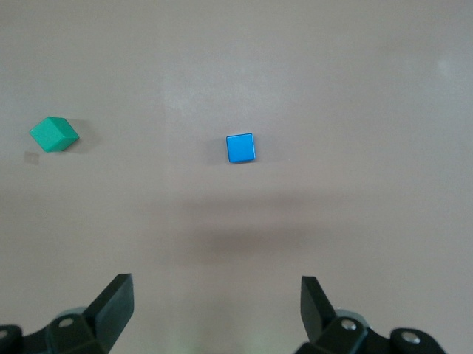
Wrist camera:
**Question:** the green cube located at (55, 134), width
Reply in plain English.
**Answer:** The width of the green cube located at (55, 134) is 65 mm.

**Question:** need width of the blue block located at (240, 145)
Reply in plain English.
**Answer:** The blue block located at (240, 145) is roughly 48 mm across.

